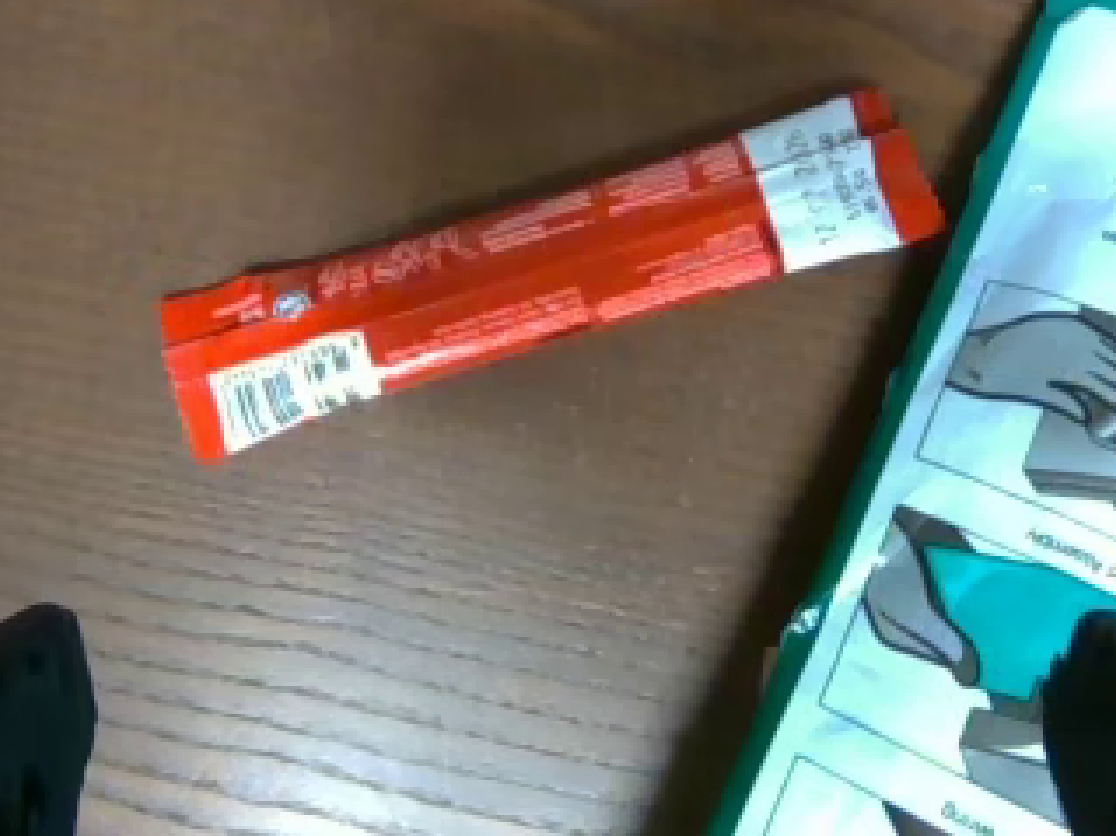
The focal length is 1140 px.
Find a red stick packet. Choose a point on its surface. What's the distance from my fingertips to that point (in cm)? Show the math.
Where the fingertips would meet: pixel (548, 671), depth ≈ 9.5 cm
Red stick packet: pixel (309, 337), depth ≈ 22.5 cm
Forward = object depth - fingertip depth = 22.5 - 9.5 = 13.0 cm
Right of the fingertips ≈ -4.9 cm
Down from the fingertips ≈ -2.0 cm
Total distance = √(forward² + right² + down²) = √(13.0² + (-4.9)² + (-2.0)²) = 14.0 cm
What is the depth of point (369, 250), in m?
0.233
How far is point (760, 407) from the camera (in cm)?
23.5
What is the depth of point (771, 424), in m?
0.235
